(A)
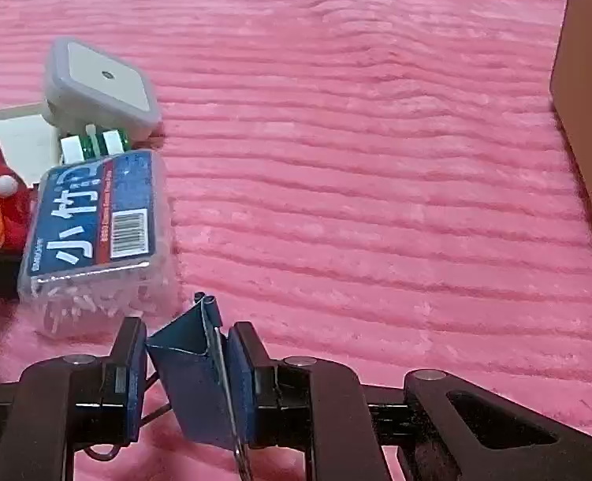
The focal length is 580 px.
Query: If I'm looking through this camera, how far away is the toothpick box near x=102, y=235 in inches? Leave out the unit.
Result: 8.1
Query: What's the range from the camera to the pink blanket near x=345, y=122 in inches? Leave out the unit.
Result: 12.2
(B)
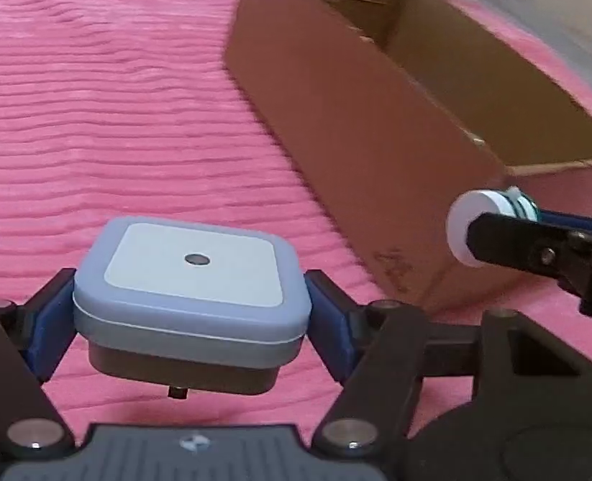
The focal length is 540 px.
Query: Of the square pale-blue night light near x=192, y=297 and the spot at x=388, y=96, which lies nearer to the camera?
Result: square pale-blue night light near x=192, y=297
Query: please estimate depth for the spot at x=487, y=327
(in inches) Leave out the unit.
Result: 3.9
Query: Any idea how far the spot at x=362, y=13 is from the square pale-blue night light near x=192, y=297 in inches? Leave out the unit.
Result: 20.1
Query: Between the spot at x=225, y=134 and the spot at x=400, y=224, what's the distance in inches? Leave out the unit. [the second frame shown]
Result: 7.3
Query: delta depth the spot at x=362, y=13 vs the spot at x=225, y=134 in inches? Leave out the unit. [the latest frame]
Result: 4.0
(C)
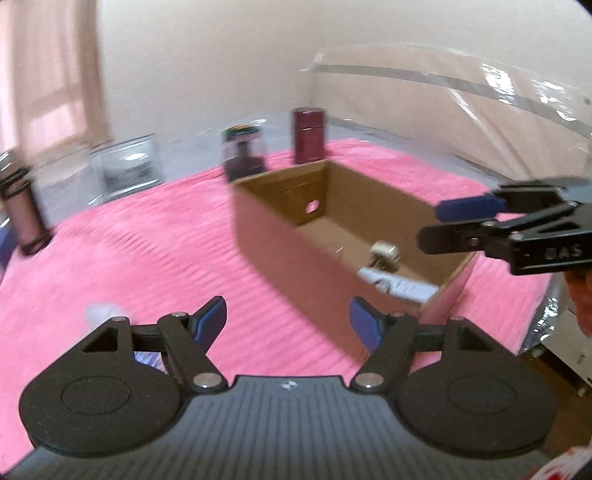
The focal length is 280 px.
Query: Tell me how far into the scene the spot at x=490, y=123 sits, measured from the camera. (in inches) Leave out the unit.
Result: 31.8
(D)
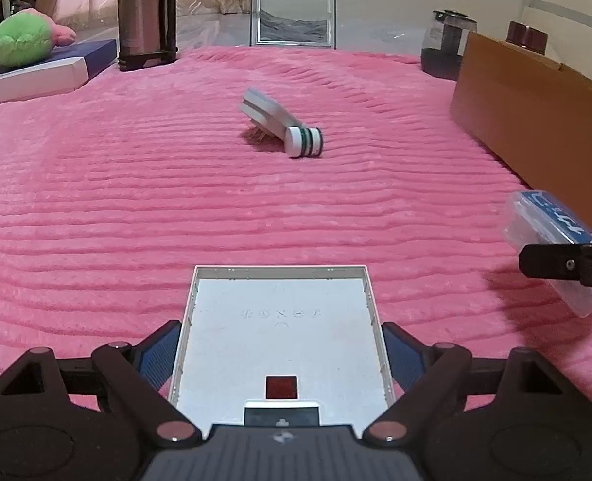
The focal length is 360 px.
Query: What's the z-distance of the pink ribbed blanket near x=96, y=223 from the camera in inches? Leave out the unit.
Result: 10.0
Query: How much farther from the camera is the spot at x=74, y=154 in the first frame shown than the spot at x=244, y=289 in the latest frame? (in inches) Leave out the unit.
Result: 3.7
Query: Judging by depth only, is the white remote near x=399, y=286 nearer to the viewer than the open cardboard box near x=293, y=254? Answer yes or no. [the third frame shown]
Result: no
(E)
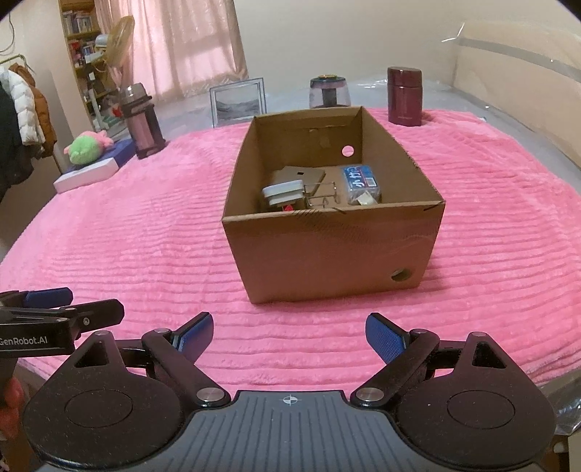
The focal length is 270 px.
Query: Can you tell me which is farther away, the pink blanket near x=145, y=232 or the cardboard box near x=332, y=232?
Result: pink blanket
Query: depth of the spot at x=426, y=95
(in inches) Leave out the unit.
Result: 41.5
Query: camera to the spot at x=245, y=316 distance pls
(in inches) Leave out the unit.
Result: 12.3
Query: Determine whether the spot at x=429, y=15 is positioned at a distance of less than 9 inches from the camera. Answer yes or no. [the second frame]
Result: no
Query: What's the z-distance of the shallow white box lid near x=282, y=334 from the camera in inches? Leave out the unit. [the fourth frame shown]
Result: 5.7
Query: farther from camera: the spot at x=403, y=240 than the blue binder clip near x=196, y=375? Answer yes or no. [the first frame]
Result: yes
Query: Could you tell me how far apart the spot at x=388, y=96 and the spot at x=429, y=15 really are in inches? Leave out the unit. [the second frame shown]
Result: 10.8
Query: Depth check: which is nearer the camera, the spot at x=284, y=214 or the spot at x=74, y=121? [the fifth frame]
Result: spot at x=284, y=214
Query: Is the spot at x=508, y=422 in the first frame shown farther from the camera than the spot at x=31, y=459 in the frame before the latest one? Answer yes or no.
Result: yes
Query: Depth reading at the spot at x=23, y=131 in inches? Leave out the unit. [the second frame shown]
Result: 14.7
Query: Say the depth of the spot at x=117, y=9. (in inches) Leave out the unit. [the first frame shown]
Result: 17.8
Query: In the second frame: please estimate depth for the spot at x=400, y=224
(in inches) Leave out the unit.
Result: 13.3
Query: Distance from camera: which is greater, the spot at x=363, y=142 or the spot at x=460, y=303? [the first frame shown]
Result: spot at x=363, y=142
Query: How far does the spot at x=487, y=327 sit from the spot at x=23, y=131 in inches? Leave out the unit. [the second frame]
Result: 15.1
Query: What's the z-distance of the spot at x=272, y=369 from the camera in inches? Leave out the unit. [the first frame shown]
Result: 4.3
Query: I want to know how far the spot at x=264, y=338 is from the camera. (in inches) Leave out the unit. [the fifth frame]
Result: 11.4
